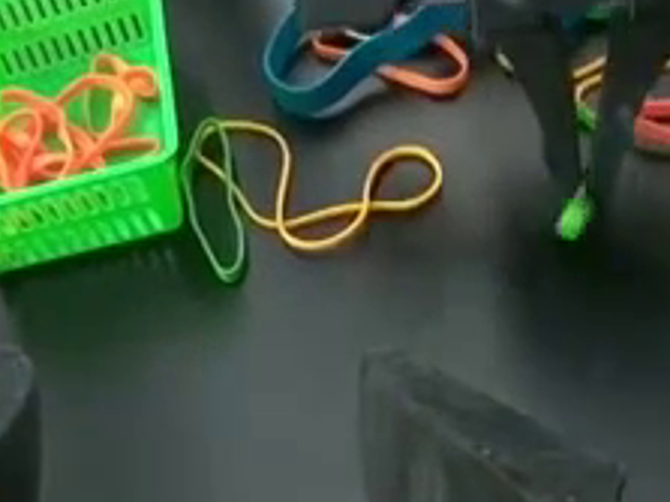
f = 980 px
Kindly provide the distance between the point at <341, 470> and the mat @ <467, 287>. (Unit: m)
0.083 m
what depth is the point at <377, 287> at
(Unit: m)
0.375 m
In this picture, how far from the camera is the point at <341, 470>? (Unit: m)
0.334 m
